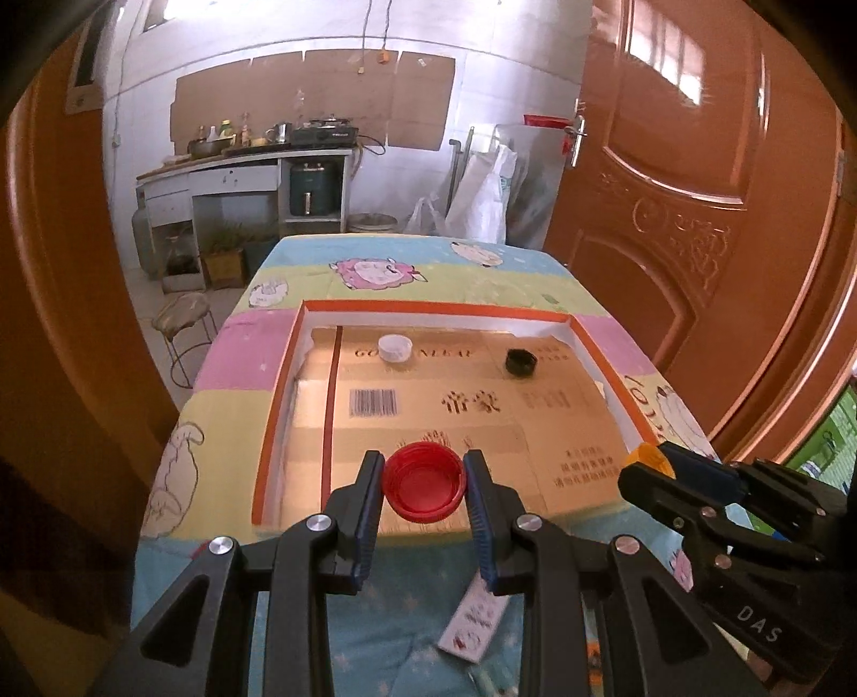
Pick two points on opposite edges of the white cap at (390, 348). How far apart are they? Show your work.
Real size ≈ 3.0 cm
Opposite edges: (378, 348), (412, 348)
Size in the image = 412 − 378 = 34 px
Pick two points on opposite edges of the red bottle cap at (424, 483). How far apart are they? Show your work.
Real size ≈ 3.1 cm
Opposite edges: (424, 440), (424, 524)
Size in the image = 524 − 440 = 84 px
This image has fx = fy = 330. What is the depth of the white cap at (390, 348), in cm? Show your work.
Distance from the camera = focal length × real size / size in the image = 330 × 3.0 / 34 = 29.1 cm
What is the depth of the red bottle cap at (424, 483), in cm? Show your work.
Distance from the camera = focal length × real size / size in the image = 330 × 3.1 / 84 = 12.2 cm
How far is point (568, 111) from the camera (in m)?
1.524
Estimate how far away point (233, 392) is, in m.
0.243
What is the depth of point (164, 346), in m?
1.166
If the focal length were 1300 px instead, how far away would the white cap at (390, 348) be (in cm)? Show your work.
Distance from the camera = focal length × real size / size in the image = 1300 × 3.0 / 34 = 114.7 cm
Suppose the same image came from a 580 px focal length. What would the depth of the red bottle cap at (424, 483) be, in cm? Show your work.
Distance from the camera = focal length × real size / size in the image = 580 × 3.1 / 84 = 21.4 cm
